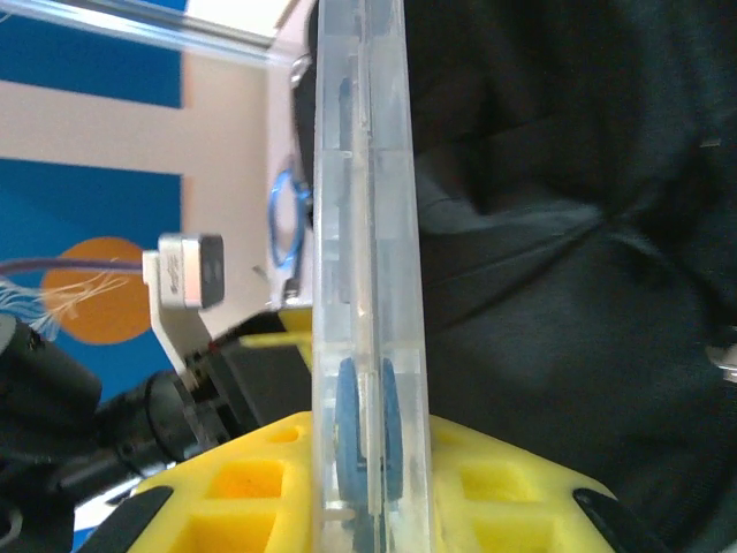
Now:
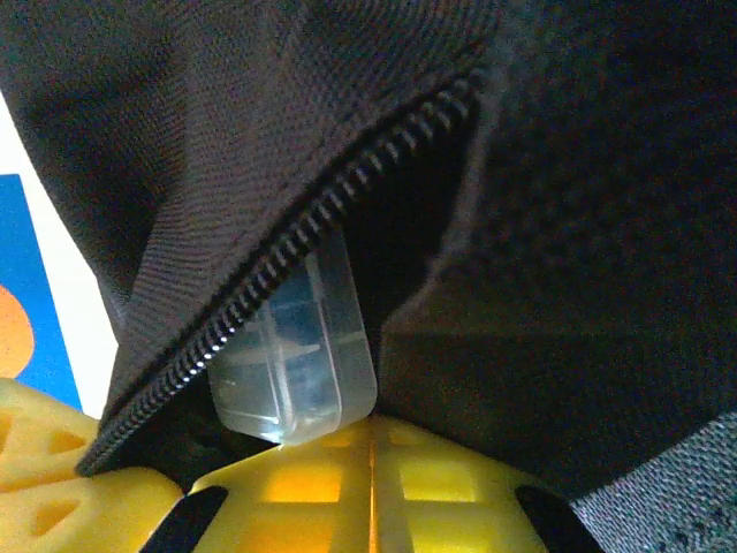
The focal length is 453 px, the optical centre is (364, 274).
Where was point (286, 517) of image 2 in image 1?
moved
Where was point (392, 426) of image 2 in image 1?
on the gripper
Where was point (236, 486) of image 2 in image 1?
on the gripper
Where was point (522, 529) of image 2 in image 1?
on the gripper
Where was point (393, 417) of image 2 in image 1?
on the gripper
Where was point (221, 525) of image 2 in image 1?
on the gripper
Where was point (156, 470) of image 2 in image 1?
on the gripper
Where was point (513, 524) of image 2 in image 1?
on the gripper
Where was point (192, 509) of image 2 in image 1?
on the gripper
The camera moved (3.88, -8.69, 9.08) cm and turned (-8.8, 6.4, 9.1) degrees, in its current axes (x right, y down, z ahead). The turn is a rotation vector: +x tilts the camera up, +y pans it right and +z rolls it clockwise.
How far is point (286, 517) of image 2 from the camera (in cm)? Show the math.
Match in image 1: it moved, so can't triangulate
Depth by eye: about 5.9 cm
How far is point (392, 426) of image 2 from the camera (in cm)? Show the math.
Match in image 1: it moves with the camera, so can't triangulate
Depth by eye: about 8.4 cm
